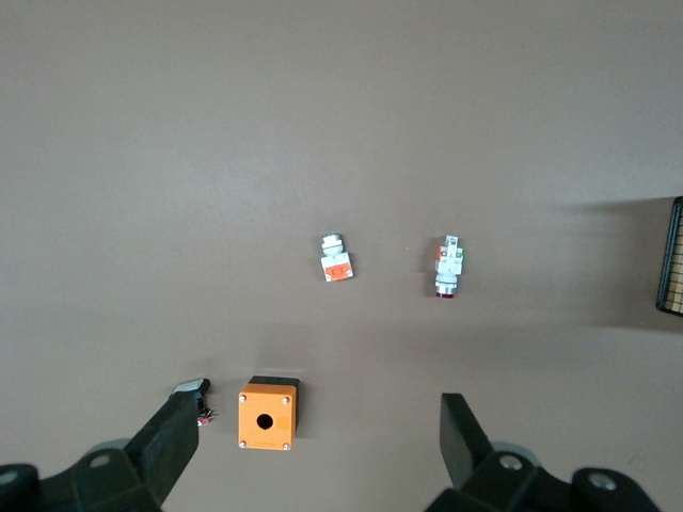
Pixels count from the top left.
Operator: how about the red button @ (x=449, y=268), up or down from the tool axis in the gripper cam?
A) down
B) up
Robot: B) up
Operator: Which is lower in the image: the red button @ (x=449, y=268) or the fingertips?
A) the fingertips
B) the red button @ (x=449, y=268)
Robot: A) the fingertips
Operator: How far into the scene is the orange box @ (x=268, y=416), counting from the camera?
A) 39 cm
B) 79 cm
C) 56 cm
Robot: C) 56 cm
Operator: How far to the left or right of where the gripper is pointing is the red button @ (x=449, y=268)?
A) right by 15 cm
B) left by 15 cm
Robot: A) right by 15 cm
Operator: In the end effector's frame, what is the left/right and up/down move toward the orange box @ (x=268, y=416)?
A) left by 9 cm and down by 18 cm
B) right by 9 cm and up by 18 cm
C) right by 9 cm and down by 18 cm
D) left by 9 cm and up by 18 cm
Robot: A) left by 9 cm and down by 18 cm
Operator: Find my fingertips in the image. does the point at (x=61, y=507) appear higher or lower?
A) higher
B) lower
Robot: B) lower
